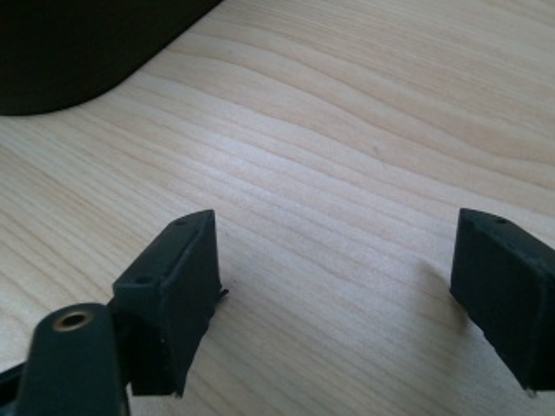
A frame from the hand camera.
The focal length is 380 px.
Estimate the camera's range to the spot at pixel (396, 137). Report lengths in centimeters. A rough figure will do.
About 13 cm
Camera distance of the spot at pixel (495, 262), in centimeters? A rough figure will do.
About 7 cm
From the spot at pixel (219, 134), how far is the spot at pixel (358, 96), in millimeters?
About 55 mm
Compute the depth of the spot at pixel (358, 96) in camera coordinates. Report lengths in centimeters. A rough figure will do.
About 14 cm
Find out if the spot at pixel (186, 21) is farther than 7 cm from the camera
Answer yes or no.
Yes
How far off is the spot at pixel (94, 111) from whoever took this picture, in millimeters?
About 143 mm
